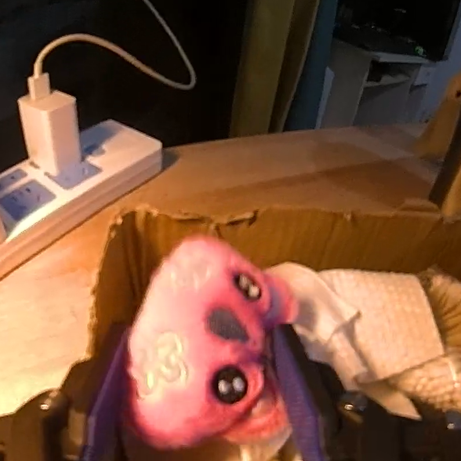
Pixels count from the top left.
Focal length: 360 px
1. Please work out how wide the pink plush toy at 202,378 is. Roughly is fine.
Roughly 43 millimetres
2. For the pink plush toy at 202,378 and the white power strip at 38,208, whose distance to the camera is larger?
The white power strip
